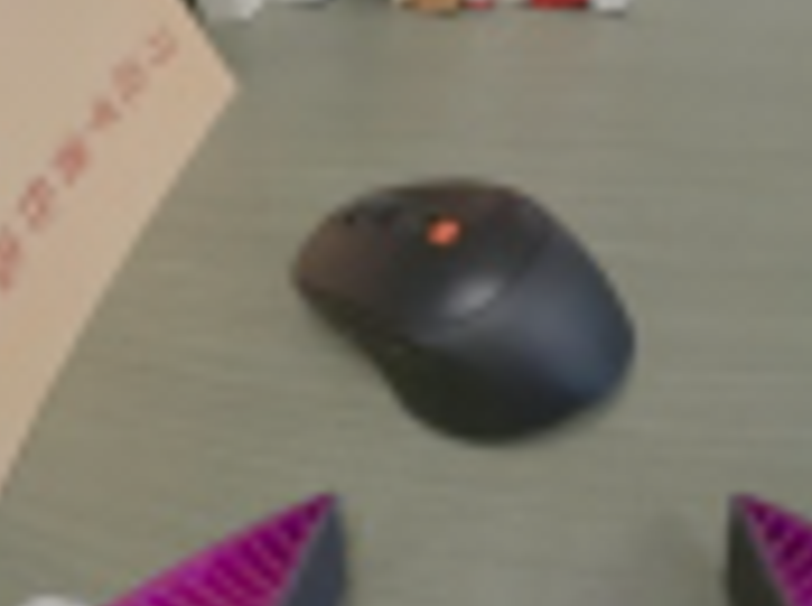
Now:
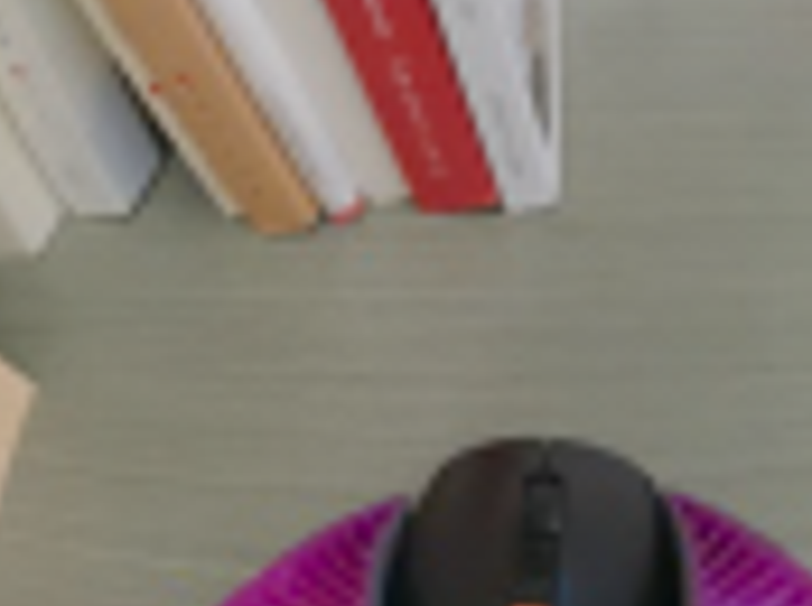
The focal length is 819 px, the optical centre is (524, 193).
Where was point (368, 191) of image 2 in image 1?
out of view
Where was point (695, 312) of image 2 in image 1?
[715, 72]
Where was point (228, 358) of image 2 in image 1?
[389, 74]
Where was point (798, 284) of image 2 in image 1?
[791, 66]
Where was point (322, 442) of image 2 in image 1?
[450, 116]
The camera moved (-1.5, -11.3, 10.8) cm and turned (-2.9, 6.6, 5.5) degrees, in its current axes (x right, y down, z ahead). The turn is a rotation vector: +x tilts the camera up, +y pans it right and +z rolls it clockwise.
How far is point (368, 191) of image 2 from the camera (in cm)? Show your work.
Same point in image 1: out of view, so can't triangulate
Estimated depth ≈ 26.9 cm
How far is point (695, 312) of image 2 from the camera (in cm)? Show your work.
Same point in image 1: (715, 72)
Lens distortion: small
Corrected for the turn = (715, 72) rotated by (2.9, -6.6, -5.5) degrees = (605, 19)
Parallax in y = 19 - 312 = -293 px
Pixels from centre = 19 - 193 = -174 px
Depth = (focal length × move down - pixels from centre × move ahead) / parallax = (819 × (-11.3) - (-174) × 10.8) / (-293) = (-9254.7 - (-1879.2)) / (-293) = -7375.5 / (-293) = 25.2 cm
